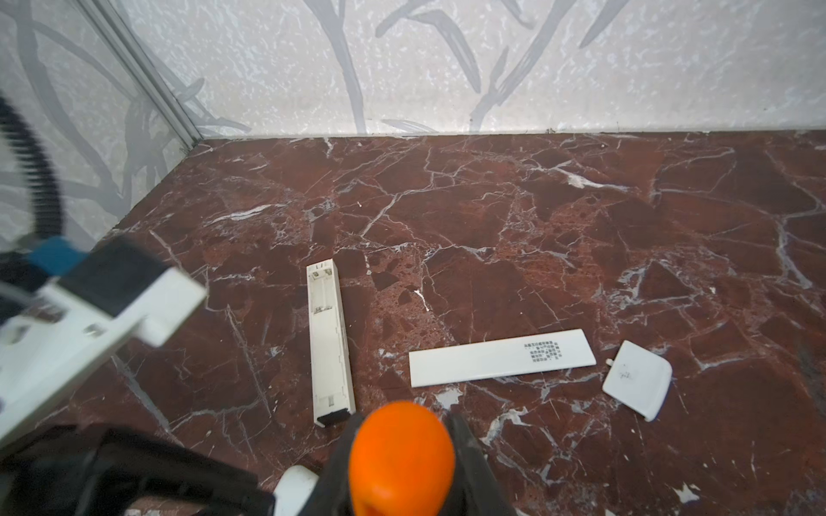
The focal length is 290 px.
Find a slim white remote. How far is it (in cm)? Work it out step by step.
Position in the image: (328, 348)
Endpoints: (326, 260), (335, 422)
Apparent span = √((335 − 326)² + (422 − 260)²) = 162 px
Real span ≈ 15.0 cm
Depth = focal length × real span ÷ apparent span = 290 × 15.0 ÷ 162 = 26.9 cm
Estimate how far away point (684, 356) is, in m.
0.23
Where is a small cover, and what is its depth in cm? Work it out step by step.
Position in the image: (637, 379)
Endpoints: (624, 404), (650, 351)
Apparent span = √((650 − 624)² + (404 − 351)²) = 59 px
Real span ≈ 4.8 cm
Depth = focal length × real span ÷ apparent span = 290 × 4.8 ÷ 59 = 23.6 cm
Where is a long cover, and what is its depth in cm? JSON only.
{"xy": [500, 357], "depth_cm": 24.8}
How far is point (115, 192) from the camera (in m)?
0.52
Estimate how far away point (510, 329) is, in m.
0.27
